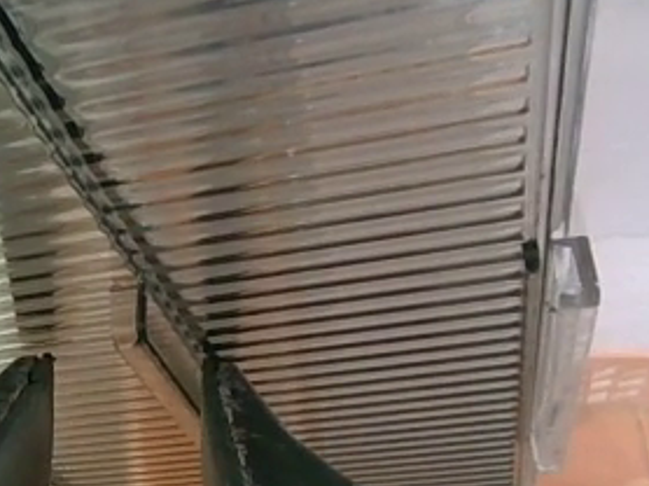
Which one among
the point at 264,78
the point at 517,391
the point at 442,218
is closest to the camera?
the point at 264,78

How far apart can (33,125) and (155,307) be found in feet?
0.134

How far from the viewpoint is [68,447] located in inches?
7.38

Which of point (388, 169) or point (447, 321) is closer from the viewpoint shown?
point (388, 169)

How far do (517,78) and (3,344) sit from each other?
0.091m

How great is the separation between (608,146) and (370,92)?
50.2cm

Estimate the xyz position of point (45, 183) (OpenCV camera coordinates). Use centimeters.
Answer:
(-3.3, -0.7, 10.6)

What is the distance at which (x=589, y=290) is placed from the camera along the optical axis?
4.94 inches

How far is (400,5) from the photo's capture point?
8.7 cm

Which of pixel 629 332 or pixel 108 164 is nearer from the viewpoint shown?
pixel 108 164

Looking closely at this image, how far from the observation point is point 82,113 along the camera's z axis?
95 millimetres

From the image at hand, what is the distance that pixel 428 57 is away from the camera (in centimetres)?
9.3

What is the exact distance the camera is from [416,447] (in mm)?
184

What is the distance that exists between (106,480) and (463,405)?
0.294 feet

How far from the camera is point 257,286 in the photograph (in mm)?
129

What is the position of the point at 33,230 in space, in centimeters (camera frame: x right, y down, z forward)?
(-3.7, -0.2, 11.5)

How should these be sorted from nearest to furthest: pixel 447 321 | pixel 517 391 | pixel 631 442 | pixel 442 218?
pixel 442 218
pixel 447 321
pixel 517 391
pixel 631 442

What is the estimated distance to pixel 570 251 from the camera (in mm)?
122

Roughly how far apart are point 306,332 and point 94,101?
0.059m

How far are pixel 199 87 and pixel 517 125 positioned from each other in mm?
34

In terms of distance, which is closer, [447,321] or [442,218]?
[442,218]

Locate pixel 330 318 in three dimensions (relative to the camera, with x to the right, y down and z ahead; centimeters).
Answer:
(0.1, 1.1, 13.7)

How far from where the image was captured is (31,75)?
0.090 m
